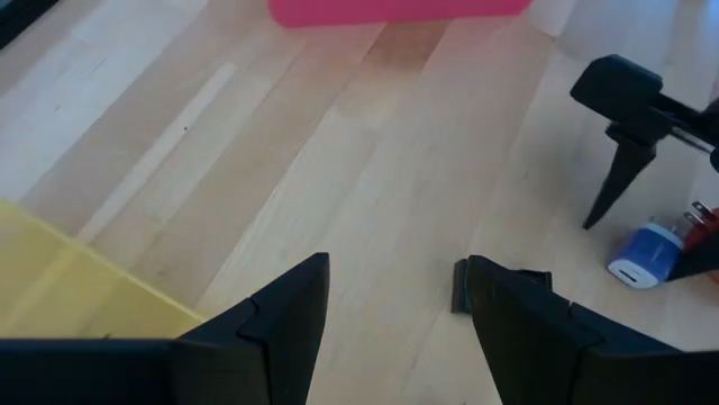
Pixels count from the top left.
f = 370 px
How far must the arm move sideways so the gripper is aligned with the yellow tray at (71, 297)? For the yellow tray at (71, 297): 19.2 centimetres left.
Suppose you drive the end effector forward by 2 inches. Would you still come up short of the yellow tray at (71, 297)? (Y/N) Y.
